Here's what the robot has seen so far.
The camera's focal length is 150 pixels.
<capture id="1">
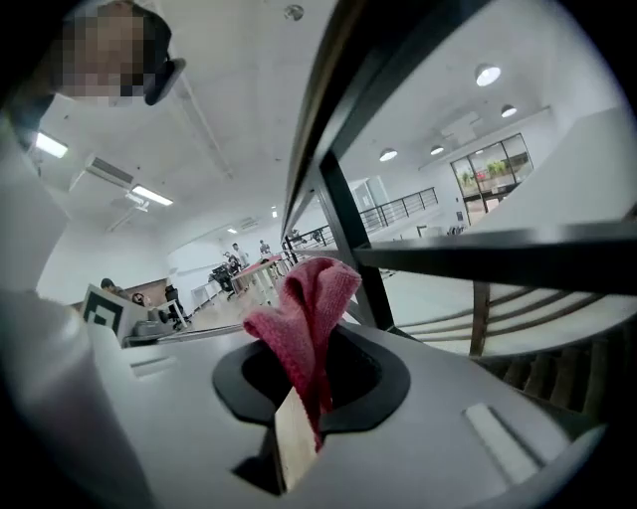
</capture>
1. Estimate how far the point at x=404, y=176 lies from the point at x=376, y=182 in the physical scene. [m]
approx. 1.42 metres
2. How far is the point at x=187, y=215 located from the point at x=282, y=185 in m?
approx. 2.81 metres
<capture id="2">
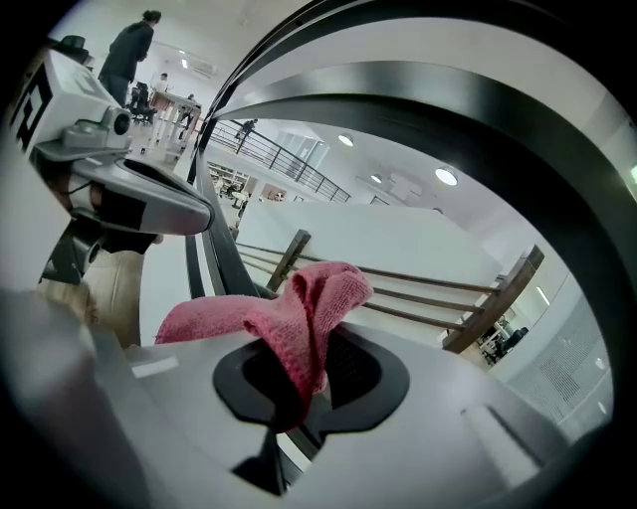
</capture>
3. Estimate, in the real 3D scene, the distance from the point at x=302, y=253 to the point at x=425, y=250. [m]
approx. 1.37 metres
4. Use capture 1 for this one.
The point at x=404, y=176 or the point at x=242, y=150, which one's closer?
the point at x=242, y=150
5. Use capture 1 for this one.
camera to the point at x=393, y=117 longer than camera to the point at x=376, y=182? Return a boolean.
false
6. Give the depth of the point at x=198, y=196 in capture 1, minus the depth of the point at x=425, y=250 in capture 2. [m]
2.25 metres
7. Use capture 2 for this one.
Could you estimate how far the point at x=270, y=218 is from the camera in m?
approx. 2.46 metres
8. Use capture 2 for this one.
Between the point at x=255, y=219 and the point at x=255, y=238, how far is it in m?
approx. 0.37 metres
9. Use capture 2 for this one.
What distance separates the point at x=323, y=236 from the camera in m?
approx. 1.74 metres
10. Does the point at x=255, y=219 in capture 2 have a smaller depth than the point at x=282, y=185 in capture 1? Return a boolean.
true
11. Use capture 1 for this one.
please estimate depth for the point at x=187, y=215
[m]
approx. 3.32 metres
